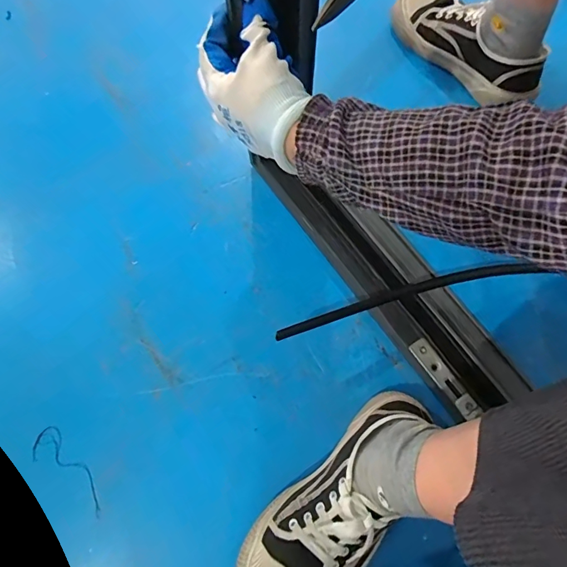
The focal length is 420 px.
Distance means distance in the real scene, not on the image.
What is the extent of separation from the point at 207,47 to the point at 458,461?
14.62 inches

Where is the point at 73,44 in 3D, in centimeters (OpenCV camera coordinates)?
(-72.7, -83.0, 145.0)

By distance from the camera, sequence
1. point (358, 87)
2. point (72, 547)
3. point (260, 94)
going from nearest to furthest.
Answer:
1. point (260, 94)
2. point (72, 547)
3. point (358, 87)

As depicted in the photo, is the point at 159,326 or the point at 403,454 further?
the point at 159,326

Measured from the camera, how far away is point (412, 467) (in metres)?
0.331

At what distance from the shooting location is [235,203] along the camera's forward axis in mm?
552

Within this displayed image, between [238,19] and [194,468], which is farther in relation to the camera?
[194,468]

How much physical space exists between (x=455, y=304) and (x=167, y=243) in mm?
362

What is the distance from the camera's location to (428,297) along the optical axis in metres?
0.503

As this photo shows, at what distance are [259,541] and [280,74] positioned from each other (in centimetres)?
41.2

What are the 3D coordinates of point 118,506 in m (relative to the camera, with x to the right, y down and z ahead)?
(-0.171, 0.232, 0.435)

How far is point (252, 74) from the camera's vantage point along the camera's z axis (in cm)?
31.9

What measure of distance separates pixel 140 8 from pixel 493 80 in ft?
5.125

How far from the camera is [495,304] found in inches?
20.48

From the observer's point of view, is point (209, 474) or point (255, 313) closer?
point (209, 474)

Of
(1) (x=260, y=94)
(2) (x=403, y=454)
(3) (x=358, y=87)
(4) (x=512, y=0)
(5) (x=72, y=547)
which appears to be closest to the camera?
(1) (x=260, y=94)

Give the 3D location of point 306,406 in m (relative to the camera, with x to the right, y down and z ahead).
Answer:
(0.025, 0.138, 0.469)

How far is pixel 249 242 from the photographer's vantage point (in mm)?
535

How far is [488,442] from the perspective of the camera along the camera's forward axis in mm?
257

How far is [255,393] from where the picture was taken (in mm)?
472

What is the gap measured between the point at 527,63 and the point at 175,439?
2.087 feet

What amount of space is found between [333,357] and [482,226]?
27.1 centimetres

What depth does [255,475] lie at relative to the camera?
44.3 centimetres
